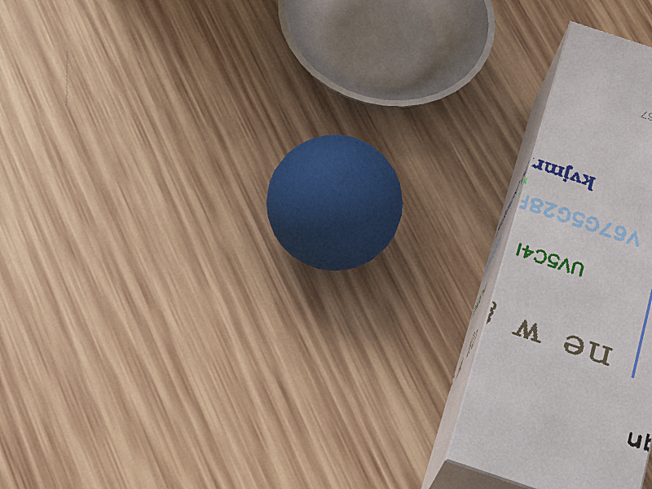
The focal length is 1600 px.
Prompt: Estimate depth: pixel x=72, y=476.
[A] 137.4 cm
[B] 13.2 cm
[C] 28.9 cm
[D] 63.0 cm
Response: [D] 63.0 cm

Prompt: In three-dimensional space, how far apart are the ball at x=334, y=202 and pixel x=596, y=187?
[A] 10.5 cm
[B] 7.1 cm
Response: [A] 10.5 cm

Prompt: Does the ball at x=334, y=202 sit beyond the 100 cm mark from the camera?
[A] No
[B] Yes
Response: [A] No

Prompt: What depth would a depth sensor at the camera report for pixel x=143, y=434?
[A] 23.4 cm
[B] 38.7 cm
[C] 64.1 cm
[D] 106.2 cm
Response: [C] 64.1 cm

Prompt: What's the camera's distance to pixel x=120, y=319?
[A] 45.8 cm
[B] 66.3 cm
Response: [B] 66.3 cm

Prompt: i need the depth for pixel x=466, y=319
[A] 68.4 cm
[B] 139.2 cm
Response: [A] 68.4 cm

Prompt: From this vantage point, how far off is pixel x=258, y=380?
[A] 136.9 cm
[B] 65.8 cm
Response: [B] 65.8 cm

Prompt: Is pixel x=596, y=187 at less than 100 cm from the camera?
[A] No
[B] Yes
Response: [B] Yes

